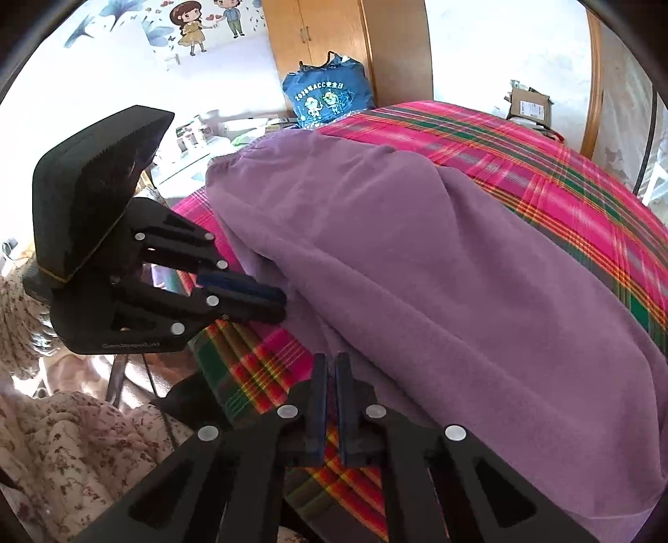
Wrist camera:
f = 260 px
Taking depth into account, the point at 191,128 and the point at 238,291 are 146.2cm apart.
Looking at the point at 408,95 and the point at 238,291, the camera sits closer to the point at 238,291.
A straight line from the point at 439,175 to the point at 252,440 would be 22.0cm long.
